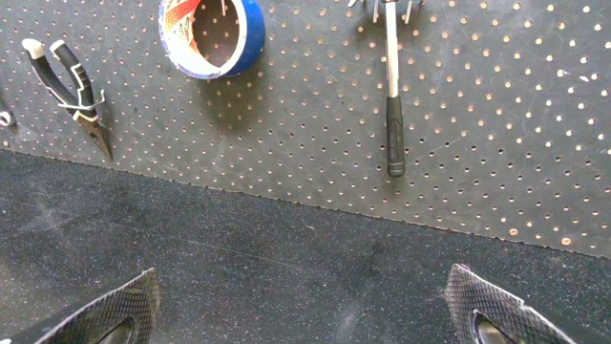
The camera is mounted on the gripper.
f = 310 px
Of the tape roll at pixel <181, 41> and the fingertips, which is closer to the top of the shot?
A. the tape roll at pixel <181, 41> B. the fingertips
A
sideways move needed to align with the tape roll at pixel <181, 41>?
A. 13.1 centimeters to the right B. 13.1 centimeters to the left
B
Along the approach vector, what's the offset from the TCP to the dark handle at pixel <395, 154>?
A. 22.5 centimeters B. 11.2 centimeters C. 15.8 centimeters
A
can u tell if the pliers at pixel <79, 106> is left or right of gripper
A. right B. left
B
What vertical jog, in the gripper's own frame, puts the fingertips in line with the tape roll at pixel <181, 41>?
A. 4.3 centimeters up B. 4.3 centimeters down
A
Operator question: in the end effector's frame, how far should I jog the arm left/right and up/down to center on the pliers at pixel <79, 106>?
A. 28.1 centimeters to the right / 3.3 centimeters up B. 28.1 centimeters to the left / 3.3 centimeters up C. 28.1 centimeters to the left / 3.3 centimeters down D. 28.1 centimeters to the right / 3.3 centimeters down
C
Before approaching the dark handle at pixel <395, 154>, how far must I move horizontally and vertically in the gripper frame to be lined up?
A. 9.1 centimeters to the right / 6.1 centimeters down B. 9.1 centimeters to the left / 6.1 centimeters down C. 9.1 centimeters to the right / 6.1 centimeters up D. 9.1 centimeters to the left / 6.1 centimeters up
A
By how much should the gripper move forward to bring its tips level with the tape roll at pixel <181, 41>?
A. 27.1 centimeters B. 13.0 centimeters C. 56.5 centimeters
A
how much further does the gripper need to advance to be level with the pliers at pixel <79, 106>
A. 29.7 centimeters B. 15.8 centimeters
A
